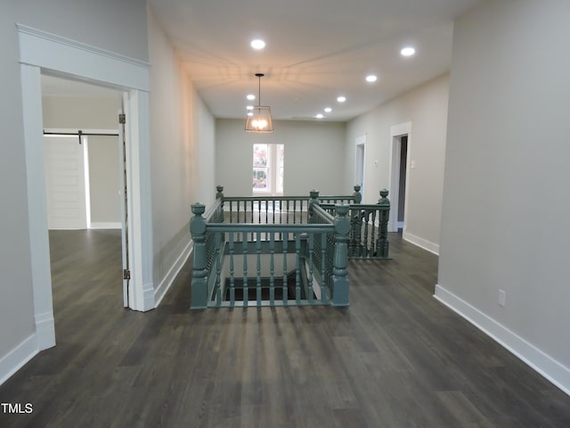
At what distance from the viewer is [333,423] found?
1.91 meters

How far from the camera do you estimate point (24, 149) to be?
7.77 feet

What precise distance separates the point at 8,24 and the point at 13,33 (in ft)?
0.18

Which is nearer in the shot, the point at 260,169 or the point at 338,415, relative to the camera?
the point at 338,415

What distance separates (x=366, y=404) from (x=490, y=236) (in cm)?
176

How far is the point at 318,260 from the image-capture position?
4.67 m

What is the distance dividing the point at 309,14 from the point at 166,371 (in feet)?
10.8

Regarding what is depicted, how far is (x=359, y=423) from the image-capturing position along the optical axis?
191cm

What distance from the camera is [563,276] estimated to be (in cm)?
227

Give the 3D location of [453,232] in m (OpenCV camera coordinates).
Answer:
(1.64, 0.18, 3.53)

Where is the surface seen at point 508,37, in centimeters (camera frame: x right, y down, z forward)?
(171, -134, 277)

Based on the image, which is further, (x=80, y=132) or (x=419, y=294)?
(x=80, y=132)

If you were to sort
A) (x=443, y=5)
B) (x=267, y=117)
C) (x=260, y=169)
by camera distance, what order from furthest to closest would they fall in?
(x=260, y=169) > (x=267, y=117) > (x=443, y=5)

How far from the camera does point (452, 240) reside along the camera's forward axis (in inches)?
140

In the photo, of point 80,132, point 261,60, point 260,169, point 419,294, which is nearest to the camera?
point 419,294

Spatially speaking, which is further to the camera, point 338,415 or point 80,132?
point 80,132

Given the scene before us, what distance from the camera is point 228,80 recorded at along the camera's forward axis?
620cm

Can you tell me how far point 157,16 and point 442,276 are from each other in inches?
152

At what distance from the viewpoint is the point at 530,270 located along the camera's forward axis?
2539mm

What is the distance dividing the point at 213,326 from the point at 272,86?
4783 mm

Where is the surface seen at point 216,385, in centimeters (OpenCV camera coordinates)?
(-42, 106, 224)

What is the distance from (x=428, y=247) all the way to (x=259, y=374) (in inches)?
180

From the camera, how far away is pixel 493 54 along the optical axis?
2.94 meters
